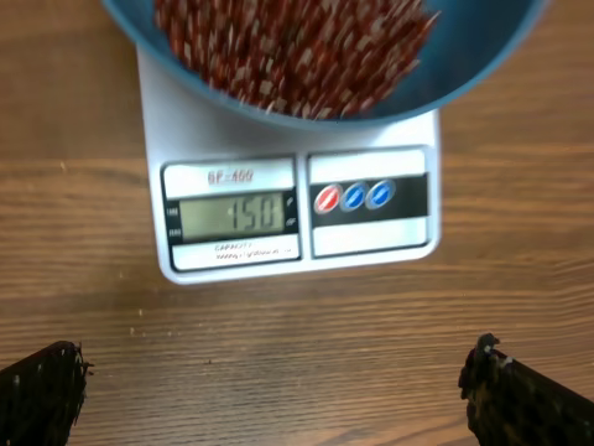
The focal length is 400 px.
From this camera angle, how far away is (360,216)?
0.722 feet

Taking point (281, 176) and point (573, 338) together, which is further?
point (573, 338)

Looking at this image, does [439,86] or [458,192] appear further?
[458,192]

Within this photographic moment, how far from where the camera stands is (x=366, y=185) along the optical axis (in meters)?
0.22

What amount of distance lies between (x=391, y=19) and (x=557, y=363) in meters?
0.23

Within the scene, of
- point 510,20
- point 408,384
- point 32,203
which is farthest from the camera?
point 408,384

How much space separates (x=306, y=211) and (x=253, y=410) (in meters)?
0.12

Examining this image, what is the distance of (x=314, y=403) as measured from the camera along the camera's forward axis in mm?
234

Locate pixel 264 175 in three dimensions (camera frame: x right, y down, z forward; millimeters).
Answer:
(-17, -25, 208)

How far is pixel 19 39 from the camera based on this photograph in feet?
0.67

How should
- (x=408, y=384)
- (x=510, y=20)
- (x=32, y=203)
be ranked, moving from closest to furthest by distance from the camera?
(x=510, y=20) → (x=32, y=203) → (x=408, y=384)

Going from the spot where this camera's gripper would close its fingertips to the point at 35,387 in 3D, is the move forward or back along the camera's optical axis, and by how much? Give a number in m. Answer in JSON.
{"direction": "back", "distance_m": 0.020}

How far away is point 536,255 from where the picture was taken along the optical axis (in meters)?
0.26

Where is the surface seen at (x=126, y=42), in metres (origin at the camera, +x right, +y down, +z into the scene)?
(-0.093, -0.098, 0.215)

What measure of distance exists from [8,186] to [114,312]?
87mm

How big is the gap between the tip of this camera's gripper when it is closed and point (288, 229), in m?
0.12

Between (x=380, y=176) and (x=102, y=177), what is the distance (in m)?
0.15

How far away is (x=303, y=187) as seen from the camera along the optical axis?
212 millimetres

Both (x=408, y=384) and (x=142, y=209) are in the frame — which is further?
(x=408, y=384)

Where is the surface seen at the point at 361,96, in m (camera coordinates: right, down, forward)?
(0.028, -0.055, 0.175)

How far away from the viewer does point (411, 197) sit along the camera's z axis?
22.4 centimetres

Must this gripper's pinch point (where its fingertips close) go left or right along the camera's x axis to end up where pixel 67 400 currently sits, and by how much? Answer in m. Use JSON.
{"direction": "left", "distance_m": 0.047}

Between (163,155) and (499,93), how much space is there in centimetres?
20.6

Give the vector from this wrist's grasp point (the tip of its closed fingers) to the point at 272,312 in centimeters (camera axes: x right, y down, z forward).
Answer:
(-0.9, 1.7, 13.4)

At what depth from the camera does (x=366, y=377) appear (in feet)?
0.78

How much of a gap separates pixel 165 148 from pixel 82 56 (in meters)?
0.07

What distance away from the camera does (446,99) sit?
13.4 cm
